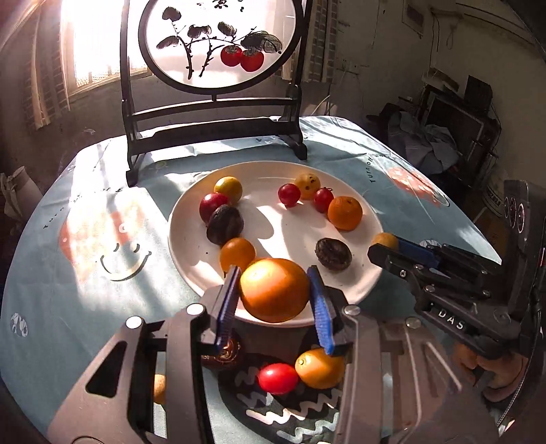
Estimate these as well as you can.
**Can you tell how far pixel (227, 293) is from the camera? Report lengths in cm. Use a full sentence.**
The distance from the camera to pixel (227, 293) is 9.1 centimetres.

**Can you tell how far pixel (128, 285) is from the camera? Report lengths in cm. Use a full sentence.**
The distance from the camera to pixel (128, 285) is 18.2 centimetres.

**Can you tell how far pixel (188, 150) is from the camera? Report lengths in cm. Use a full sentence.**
The distance from the camera to pixel (188, 150) is 41.4 centimetres.

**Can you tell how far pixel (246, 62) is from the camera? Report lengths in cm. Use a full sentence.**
The distance from the camera to pixel (246, 62) is 30.8 centimetres.

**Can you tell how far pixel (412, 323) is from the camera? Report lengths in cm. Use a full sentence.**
The distance from the camera to pixel (412, 323) is 6.2 centimetres.

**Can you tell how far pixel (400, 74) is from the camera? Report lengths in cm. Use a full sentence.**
The distance from the camera to pixel (400, 74) is 102.0 centimetres.

